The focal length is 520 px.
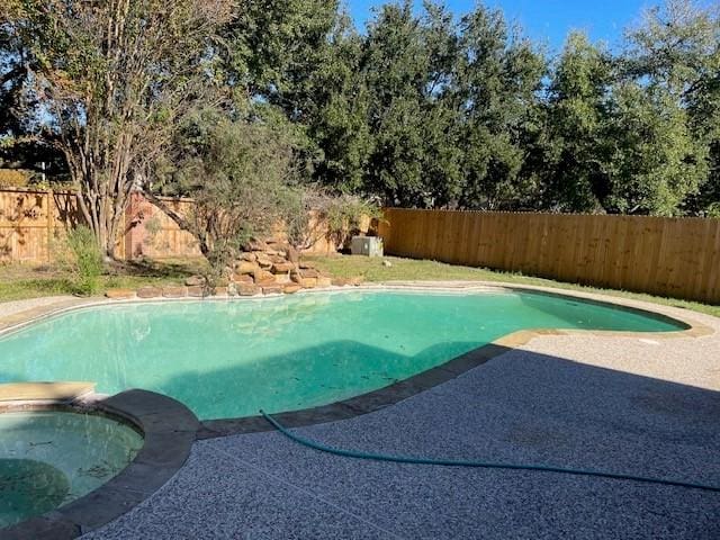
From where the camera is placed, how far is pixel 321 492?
2.70 metres

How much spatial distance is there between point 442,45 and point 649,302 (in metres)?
12.3

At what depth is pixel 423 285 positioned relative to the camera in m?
11.1

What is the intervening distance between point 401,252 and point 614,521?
1499cm

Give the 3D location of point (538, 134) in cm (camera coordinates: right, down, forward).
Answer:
(630, -479, 1833)

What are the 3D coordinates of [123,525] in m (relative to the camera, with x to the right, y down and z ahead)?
(-1.05, 1.14, 2.31)

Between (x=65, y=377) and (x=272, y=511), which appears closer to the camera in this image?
(x=272, y=511)

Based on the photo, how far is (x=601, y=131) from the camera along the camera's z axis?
16281 mm

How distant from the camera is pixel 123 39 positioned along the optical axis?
10.1m

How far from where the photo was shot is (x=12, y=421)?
3.71 metres

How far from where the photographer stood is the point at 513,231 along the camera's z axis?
14.3 metres

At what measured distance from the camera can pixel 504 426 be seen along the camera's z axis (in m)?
3.74

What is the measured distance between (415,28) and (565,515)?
718 inches

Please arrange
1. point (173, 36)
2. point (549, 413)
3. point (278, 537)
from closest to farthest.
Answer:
point (278, 537) → point (549, 413) → point (173, 36)

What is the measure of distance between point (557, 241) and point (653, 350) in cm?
739

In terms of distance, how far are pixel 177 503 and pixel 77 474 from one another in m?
1.00

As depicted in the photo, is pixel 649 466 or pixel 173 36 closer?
pixel 649 466

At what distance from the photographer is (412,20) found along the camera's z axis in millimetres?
17875

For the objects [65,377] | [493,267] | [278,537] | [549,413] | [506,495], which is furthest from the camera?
[493,267]

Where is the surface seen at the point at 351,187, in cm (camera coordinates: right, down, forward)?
(-28, -275, 1728)

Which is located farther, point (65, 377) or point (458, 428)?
point (65, 377)

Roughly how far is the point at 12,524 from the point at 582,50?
1917 centimetres

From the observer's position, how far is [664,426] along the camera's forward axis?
3865 mm
